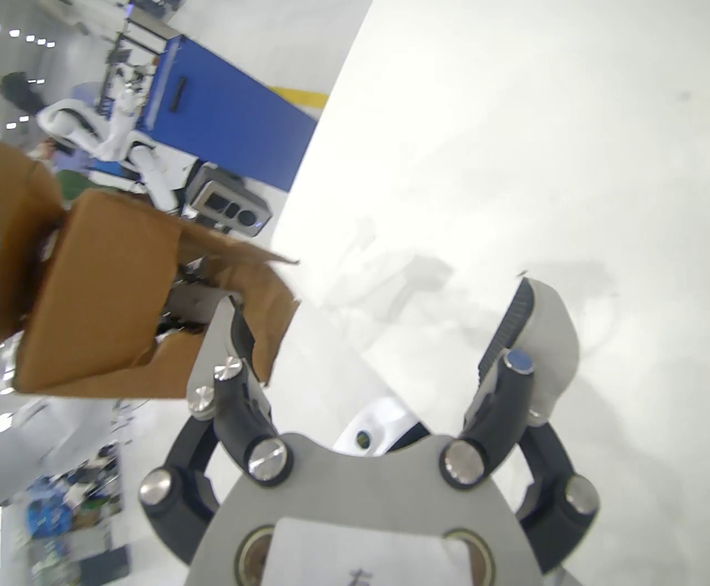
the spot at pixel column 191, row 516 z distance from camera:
2.2 inches
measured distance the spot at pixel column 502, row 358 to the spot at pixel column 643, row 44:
14.3 inches
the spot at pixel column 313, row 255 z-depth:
19.3 inches
